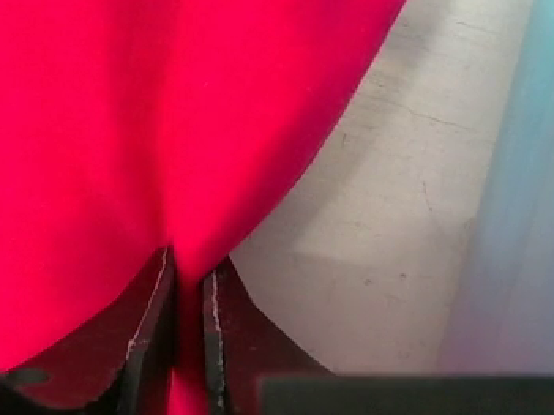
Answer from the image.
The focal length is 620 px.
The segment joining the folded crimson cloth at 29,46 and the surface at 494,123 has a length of 10 centimetres.
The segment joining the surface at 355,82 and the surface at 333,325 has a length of 6 centimetres.
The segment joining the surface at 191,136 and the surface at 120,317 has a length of 5 centimetres.
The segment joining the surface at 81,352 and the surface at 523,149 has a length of 11 centimetres.
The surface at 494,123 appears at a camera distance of 14 centimetres.
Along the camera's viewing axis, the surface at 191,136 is 13 centimetres out.
